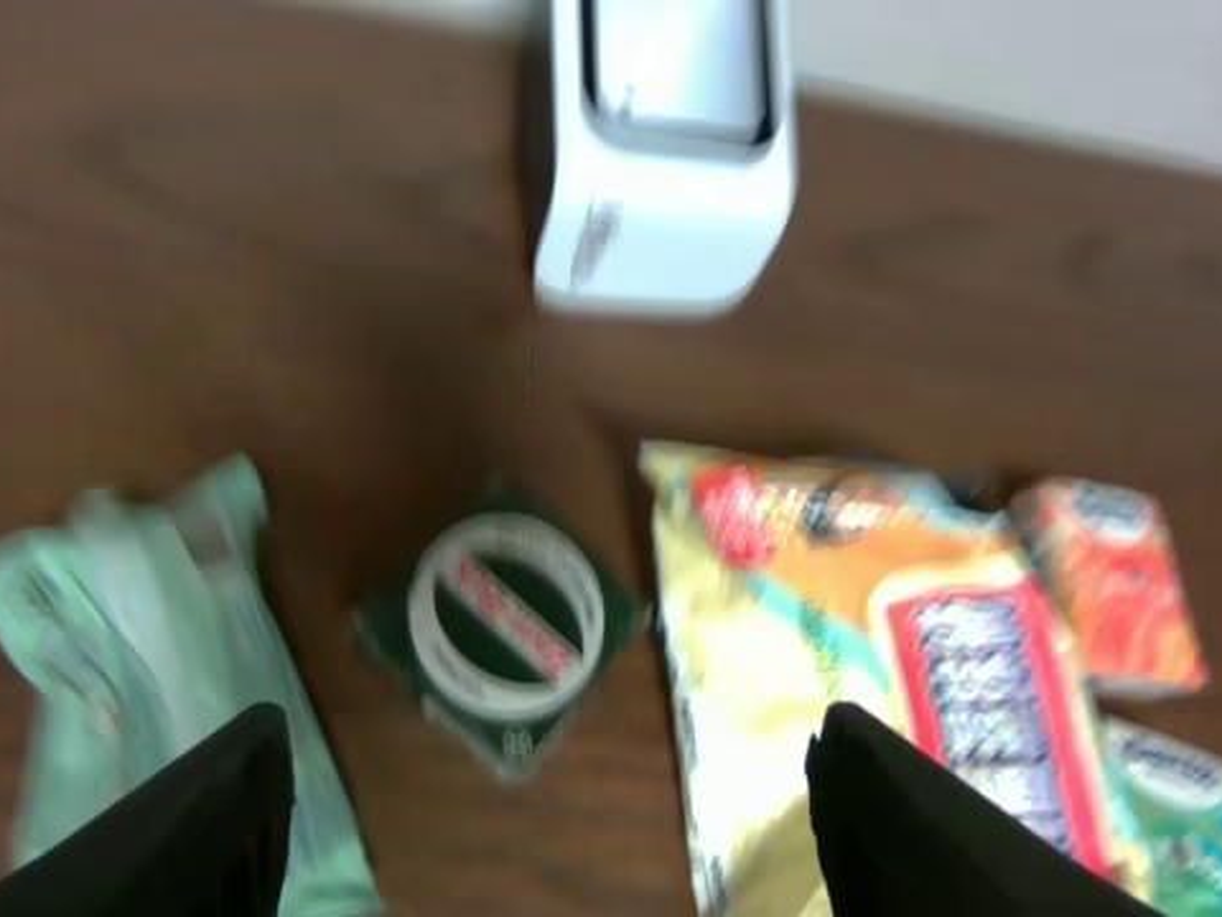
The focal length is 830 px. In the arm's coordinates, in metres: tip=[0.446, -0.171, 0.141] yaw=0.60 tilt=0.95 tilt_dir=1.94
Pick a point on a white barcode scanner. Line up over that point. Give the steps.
White barcode scanner: at (670, 189)
Going straight down, the gripper lands at: (375, 816)
Error right in the image ≈ 0.069 m
Error up in the image ≈ 0.188 m
Image right, in the arm's axes = (cos(yaw), sin(yaw)) = (cos(0.60), sin(0.60)) = (0.825, 0.565)
Image up, in the arm's axes = (-sin(yaw), cos(yaw)) = (-0.565, 0.825)
Move = error right × image right + error up × image up = 0.069 × (0.825, 0.565) + 0.188 × (-0.565, 0.825) = (-0.049, 0.194) m
New position = tip + move = (0.446, -0.171) + (-0.049, 0.194) = (0.397, 0.023) m
Distance to move = √((-0.049)² + 0.194²) = 0.200 m
Lined up to begin with (within 0.02 m)? 0.200 ≥ 0.02, so no
